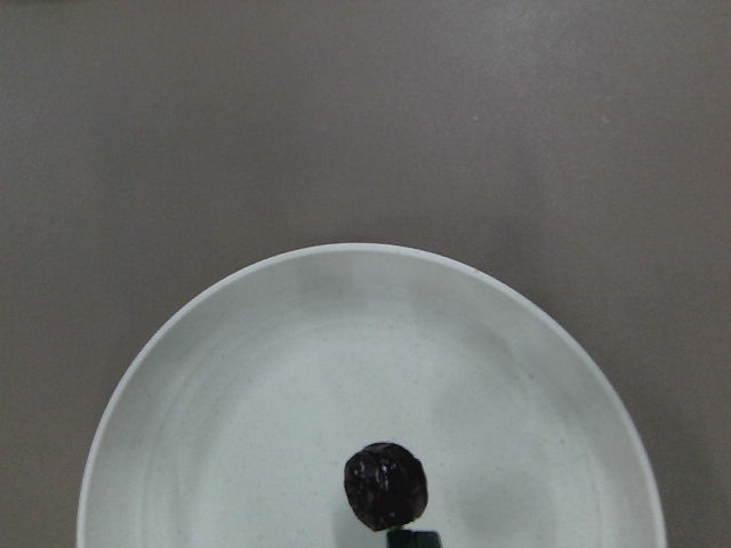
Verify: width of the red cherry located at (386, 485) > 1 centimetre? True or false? True
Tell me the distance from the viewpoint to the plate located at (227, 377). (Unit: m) 0.208
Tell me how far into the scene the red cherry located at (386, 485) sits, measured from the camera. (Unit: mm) 160
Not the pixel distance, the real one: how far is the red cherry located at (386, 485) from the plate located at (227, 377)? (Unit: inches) 3.2
